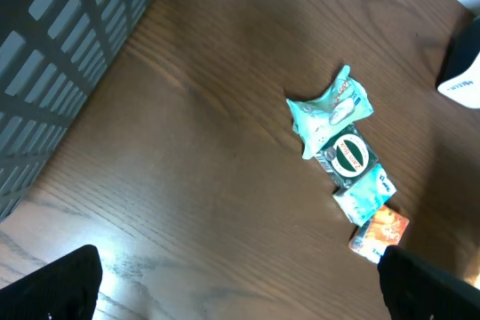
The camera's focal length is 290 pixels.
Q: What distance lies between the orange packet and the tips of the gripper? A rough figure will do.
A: Roughly 35 cm.
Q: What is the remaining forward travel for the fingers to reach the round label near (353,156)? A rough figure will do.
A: Roughly 27 cm.
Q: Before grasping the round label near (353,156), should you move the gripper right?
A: Yes.
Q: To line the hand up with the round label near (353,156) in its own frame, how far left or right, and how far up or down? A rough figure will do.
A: Right: 15 cm, down: 9 cm.
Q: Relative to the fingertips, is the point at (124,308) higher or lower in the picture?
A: Lower.
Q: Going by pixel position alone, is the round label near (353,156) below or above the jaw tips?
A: Above.
